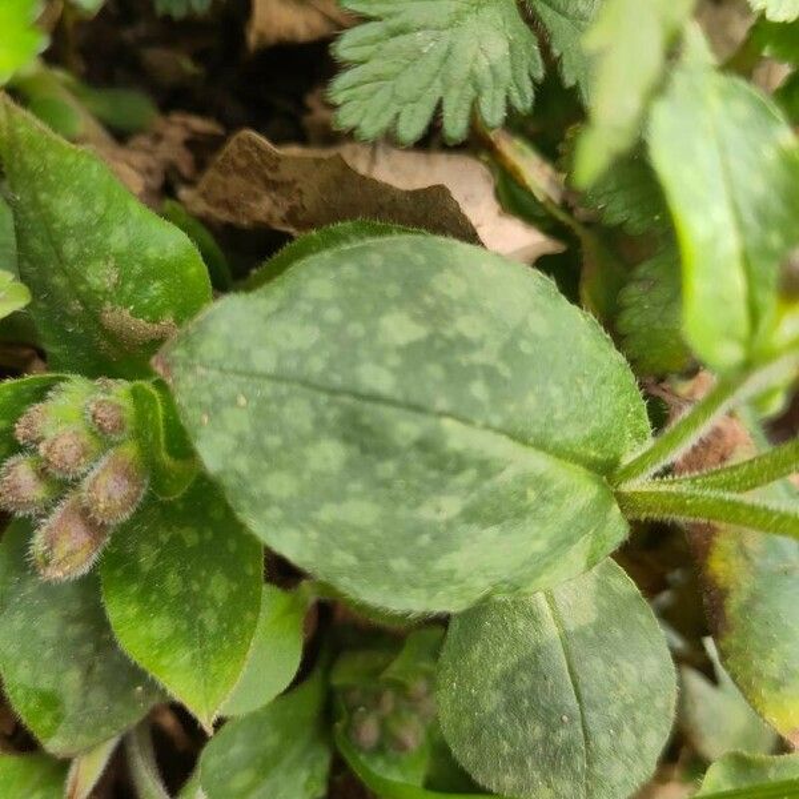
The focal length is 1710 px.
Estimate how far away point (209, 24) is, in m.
0.31
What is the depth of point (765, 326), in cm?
18.8
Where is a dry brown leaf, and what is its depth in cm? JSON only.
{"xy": [360, 193], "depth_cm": 26.5}
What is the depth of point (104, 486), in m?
0.23
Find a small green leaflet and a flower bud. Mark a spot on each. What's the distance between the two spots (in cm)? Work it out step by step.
Small green leaflet: at (410, 418), depth ~ 20.6 cm
Flower bud: at (67, 542), depth ~ 22.6 cm
Difference in the image plane ~ 4.8 cm
Depth difference = 22.6 - 20.6 = 2.0 cm
Distance = sqrt(difference in the image plane**2 + depth difference**2) = sqrt(4.8**2 + 2.0**2) = 5.2 cm
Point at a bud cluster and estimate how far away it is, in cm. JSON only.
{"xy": [390, 717], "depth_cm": 26.9}
